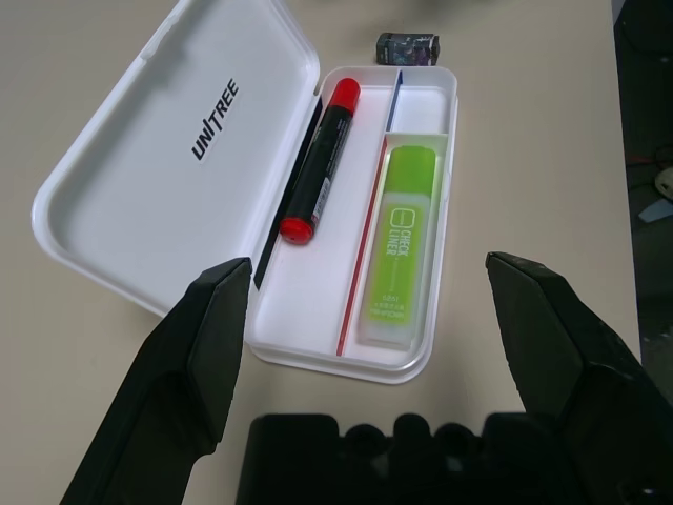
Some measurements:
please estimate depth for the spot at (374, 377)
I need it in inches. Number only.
7.0
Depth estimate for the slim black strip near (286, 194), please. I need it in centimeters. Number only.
22.7
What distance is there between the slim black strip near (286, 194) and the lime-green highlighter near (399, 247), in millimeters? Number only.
71
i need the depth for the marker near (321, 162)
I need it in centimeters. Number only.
23.2
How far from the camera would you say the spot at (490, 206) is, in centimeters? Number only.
22.0
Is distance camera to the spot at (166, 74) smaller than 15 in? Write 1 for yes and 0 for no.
1
